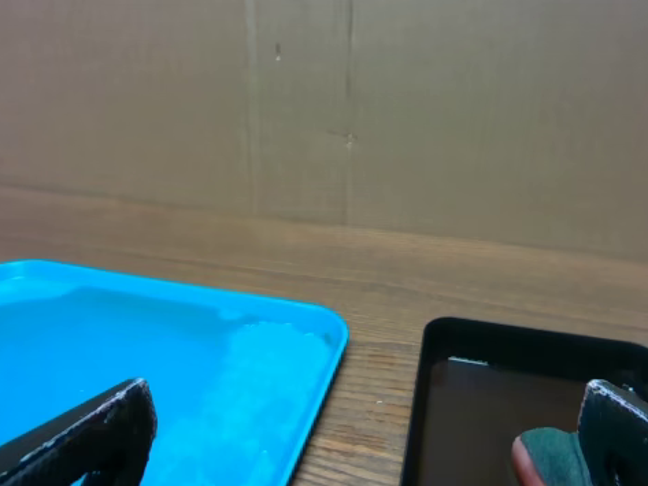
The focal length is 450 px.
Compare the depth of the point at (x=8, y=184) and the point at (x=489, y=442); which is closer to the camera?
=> The point at (x=489, y=442).
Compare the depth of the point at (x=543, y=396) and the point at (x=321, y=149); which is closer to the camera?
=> The point at (x=543, y=396).
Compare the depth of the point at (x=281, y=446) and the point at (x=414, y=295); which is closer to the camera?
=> The point at (x=281, y=446).
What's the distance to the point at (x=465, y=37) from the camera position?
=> 514 mm.
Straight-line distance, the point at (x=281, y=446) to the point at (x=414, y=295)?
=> 231 mm.
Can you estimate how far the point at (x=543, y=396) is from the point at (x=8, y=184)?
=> 902 mm.
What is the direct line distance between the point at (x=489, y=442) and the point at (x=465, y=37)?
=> 444 mm.
